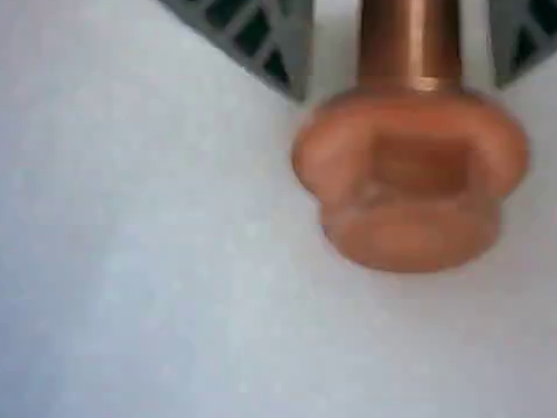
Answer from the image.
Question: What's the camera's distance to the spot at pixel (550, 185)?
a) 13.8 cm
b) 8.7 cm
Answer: a) 13.8 cm

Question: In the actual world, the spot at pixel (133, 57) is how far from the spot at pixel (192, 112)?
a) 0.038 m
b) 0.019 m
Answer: b) 0.019 m

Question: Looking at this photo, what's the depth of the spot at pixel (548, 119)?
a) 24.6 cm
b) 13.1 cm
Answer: b) 13.1 cm

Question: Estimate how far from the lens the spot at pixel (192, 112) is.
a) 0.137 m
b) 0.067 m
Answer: a) 0.137 m

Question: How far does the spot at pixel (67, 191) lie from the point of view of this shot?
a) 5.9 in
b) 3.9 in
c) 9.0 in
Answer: a) 5.9 in

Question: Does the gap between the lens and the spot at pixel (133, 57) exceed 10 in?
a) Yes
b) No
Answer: b) No

